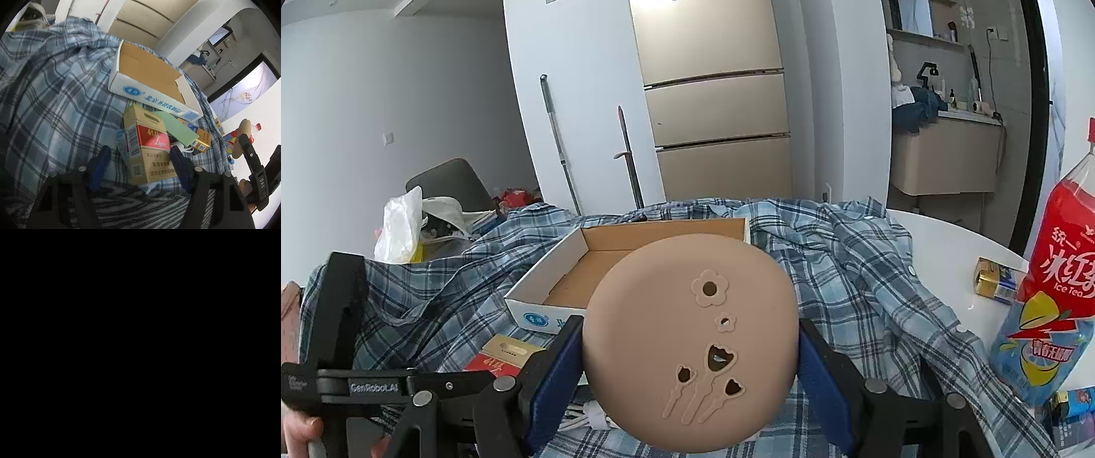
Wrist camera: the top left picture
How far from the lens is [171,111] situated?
22.6 centimetres

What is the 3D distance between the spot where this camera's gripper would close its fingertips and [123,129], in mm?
31

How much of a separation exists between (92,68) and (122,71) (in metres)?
0.072

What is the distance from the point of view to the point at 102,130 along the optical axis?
13.9 centimetres

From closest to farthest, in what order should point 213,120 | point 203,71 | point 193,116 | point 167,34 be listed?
point 193,116
point 213,120
point 167,34
point 203,71

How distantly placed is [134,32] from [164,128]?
3.520 feet

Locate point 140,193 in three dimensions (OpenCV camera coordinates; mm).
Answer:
(-1, 89, 107)

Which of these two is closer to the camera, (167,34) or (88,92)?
(88,92)

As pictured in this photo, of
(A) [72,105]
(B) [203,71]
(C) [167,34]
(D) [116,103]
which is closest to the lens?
(A) [72,105]

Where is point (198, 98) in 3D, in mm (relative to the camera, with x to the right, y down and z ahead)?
(235, -83, 385)

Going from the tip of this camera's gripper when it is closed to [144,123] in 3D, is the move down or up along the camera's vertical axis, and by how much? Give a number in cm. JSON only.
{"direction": "up", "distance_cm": 3.0}

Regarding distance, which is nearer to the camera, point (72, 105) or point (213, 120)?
point (72, 105)

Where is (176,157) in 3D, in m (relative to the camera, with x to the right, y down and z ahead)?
(0.034, 0.037, 0.094)

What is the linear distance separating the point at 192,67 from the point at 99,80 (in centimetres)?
152.4

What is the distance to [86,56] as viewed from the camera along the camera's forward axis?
0.554 ft

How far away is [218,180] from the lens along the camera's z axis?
0.056m

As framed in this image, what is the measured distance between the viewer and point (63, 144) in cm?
9.2

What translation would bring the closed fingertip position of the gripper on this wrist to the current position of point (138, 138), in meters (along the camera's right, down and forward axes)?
(-0.001, -0.016, -0.024)

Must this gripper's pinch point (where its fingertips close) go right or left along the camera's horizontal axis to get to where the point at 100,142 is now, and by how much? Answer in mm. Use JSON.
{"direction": "left", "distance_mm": 50}

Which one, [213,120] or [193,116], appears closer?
[193,116]

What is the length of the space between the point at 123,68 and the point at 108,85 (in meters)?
0.091

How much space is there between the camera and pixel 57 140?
8.5cm

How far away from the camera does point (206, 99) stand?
0.380m

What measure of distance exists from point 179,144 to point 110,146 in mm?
116

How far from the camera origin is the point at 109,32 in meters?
0.761

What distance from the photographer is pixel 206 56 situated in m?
1.414

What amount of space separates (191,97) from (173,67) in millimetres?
171
